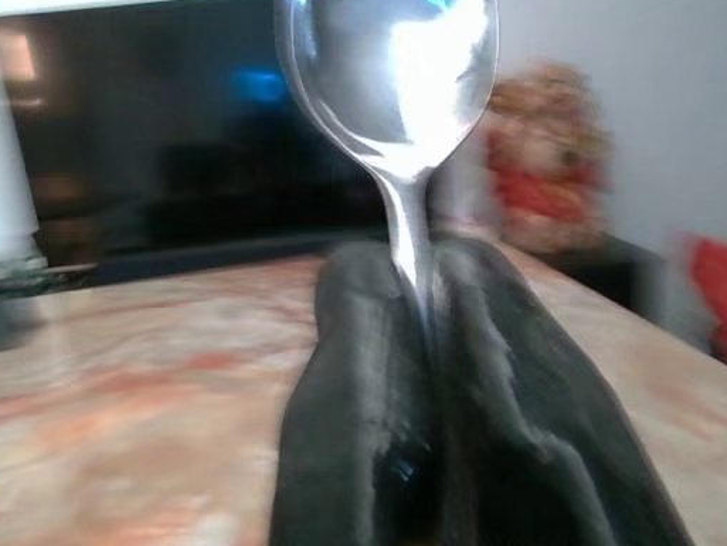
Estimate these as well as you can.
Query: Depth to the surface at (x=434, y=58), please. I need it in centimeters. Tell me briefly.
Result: Somewhere near 10.8 cm.
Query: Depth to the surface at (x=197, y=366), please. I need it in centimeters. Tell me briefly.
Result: Somewhere near 55.8 cm.
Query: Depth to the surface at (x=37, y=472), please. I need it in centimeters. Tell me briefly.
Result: Somewhere near 40.3 cm.
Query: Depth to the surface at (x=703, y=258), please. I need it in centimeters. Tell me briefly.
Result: Somewhere near 92.3 cm.
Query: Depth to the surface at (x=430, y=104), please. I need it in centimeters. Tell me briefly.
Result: Somewhere near 10.8 cm.
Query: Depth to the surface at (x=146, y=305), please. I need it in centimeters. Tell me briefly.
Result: Somewhere near 79.9 cm.
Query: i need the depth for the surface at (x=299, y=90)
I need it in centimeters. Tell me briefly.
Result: Around 11.0 cm.
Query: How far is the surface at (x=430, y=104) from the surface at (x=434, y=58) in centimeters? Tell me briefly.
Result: Around 0.9 cm, point to point.
